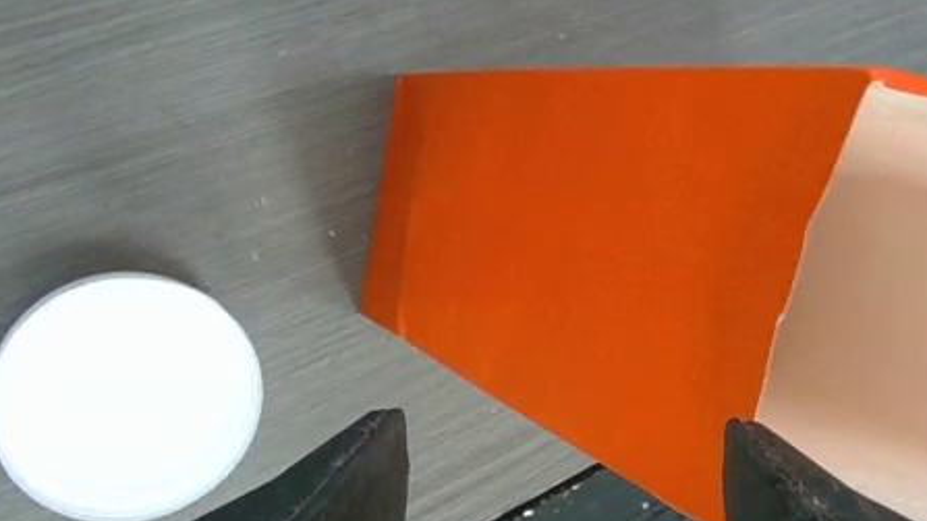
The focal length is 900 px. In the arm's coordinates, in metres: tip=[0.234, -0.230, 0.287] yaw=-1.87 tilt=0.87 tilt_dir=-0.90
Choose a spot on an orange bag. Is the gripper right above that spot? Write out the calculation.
Orange bag: at (604, 198)
Spot straight below the gripper: (203, 260)
Error right in the image ~ 0.074 m
Error up in the image ~ 0.031 m
Image right, in the arm's axes = (cos(yaw), sin(yaw)) = (cos(-1.87), sin(-1.87)) = (-0.295, -0.956)
Image up, in the arm's axes = (-sin(yaw), cos(yaw)) = (0.956, -0.295)
Move = error right * image right + error up * image up = 0.074 * (-0.295, -0.956) + 0.031 * (0.956, -0.295) = (0.008, -0.080) m
Target = tip + move = (0.234, -0.230) + (0.008, -0.080) = (0.242, -0.310) m
Distance to move = sqrt(0.008**2 + (-0.080)**2) = 0.080 m
Lined up (within 0.02 m)? 0.080 >= 0.02, so no
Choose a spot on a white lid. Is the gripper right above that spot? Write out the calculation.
White lid: at (127, 391)
Spot straight below the gripper: (203, 260)
Error right in the image ~ -0.037 m
Error up in the image ~ -0.042 m
Image right, in the arm's axes = (cos(yaw), sin(yaw)) = (cos(-1.87), sin(-1.87)) = (-0.295, -0.956)
Image up, in the arm's axes = (-sin(yaw), cos(yaw)) = (0.956, -0.295)
Move = error right * image right + error up * image up = -0.037 * (-0.295, -0.956) + (-0.042) * (0.956, -0.295) = (-0.029, 0.048) m
Target = tip + move = (0.234, -0.230) + (-0.029, 0.048) = (0.205, -0.182) m
Distance to move = sqrt((-0.029)**2 + 0.048**2) = 0.056 m
Lined up (within 0.02 m)? 0.056 >= 0.02, so no
